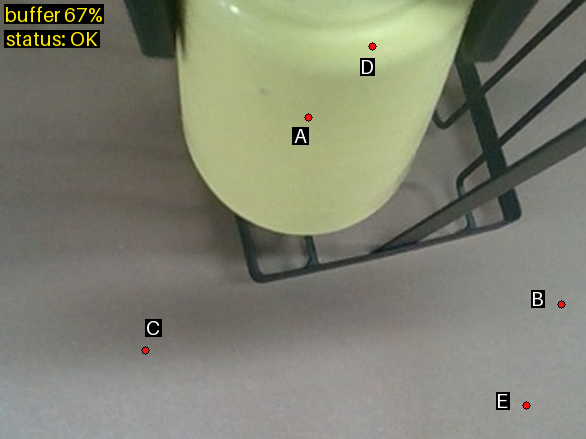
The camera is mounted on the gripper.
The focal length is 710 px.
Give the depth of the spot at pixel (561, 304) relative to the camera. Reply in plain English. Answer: Somewhere near 34.1 centimeters.
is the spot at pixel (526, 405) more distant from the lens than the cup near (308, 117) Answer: Yes.
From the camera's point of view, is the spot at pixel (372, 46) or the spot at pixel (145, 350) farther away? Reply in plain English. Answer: The spot at pixel (145, 350) is the farther one.
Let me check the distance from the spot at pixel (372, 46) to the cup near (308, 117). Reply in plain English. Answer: It comes to 2.2 centimeters.
